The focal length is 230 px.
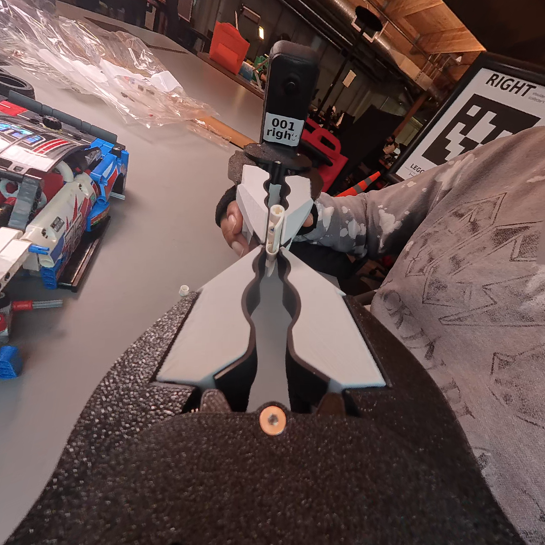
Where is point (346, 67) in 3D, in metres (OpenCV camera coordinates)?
(1.597, -4.431, 4.936)

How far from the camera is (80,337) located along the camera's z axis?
160mm

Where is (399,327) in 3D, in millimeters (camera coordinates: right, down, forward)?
(145, 63, 262)

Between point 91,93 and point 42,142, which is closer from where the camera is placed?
point 42,142

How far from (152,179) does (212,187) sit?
10.0 centimetres

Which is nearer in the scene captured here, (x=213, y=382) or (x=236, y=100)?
(x=213, y=382)

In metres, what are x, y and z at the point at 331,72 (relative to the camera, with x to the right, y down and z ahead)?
(1.262, -4.260, 4.875)

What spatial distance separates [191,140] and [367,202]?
39.9 centimetres

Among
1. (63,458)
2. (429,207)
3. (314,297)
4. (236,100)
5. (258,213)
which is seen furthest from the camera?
(236,100)

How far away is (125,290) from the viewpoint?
0.656 ft

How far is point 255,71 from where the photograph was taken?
8.336ft

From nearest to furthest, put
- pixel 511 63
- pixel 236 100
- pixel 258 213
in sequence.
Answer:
pixel 258 213 < pixel 511 63 < pixel 236 100

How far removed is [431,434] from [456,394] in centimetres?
19.4

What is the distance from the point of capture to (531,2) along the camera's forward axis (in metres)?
2.650

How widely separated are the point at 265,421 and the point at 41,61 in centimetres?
62.4

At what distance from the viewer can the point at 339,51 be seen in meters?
4.686

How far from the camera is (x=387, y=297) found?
29.8 cm

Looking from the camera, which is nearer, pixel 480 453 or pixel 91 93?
pixel 480 453

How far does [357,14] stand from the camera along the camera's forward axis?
2903 mm

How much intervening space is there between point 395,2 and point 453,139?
6.413m

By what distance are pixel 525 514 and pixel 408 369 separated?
19.4 centimetres

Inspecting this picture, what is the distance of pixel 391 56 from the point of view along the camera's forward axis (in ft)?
15.702

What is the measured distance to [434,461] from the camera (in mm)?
49
